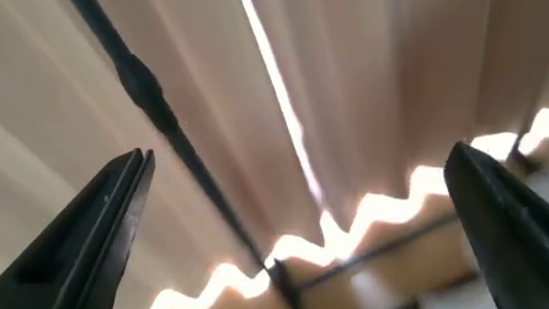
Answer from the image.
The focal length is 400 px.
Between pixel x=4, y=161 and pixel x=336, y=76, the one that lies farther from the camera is pixel x=336, y=76.
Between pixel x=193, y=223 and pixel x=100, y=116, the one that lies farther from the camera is pixel x=193, y=223.
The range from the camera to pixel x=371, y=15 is 70.5 centimetres.
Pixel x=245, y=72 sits 68.6 centimetres from the camera.
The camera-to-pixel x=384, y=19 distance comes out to 71.9 centimetres.
